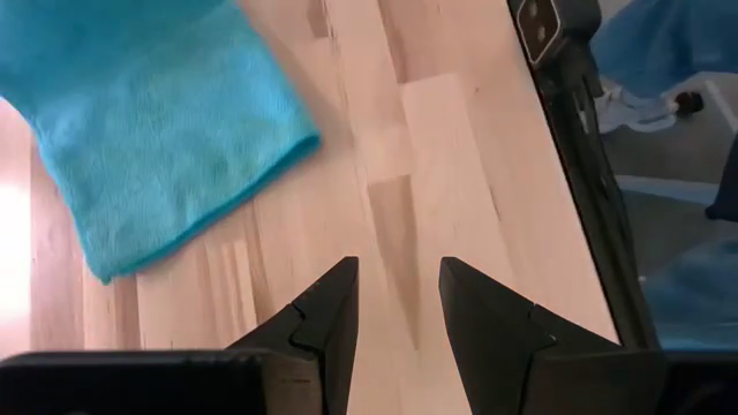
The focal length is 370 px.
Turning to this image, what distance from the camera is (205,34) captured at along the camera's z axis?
1.022 feet

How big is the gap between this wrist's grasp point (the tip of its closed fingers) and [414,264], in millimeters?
147

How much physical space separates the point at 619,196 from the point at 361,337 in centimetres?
19.5

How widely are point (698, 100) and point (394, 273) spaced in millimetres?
1215

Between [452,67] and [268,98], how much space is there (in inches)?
5.65

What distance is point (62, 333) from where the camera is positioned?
0.28 metres

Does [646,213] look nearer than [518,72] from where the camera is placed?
No

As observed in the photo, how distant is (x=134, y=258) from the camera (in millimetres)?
276

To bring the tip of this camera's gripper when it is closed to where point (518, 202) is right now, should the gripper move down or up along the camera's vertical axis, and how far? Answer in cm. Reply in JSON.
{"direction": "up", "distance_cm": 2.5}

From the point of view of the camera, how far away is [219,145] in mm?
290

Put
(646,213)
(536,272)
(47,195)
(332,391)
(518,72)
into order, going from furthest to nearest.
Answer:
(646,213) > (47,195) > (518,72) > (536,272) > (332,391)

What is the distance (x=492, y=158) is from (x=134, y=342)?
11.39 inches

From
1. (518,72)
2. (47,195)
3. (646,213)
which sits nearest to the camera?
(518,72)

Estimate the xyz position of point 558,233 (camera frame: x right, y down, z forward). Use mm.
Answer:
(124, 15, 246)

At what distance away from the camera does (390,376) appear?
243mm

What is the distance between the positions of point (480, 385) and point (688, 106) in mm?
1311

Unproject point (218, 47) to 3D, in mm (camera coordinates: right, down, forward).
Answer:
(-127, -135, 307)

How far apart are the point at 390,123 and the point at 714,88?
123.5cm

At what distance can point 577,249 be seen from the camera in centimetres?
24.2

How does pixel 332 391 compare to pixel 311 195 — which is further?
pixel 311 195

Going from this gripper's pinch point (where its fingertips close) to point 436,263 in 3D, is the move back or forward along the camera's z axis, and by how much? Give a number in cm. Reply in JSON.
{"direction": "forward", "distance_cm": 14.3}

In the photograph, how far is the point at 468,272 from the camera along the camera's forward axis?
0.09 meters

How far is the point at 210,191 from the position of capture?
28.4cm

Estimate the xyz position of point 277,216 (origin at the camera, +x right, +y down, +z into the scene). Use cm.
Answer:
(-6.9, 0.4, 27.3)

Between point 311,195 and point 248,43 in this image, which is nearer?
point 311,195

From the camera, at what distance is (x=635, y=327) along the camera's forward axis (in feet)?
0.75

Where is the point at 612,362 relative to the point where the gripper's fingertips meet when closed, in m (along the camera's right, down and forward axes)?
(0.018, -0.001, -0.067)
